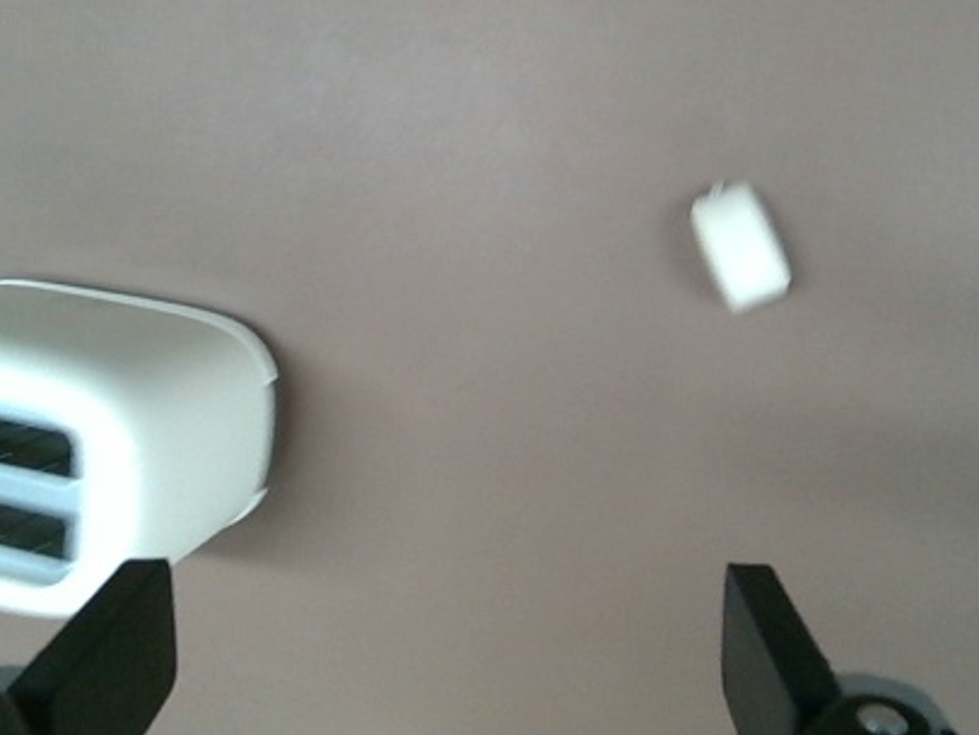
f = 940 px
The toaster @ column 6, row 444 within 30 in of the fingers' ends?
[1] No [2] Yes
2
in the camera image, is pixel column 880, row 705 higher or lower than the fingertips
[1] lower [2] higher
1
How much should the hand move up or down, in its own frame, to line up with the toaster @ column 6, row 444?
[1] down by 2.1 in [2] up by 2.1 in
1
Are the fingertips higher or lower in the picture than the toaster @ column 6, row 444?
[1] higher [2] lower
2
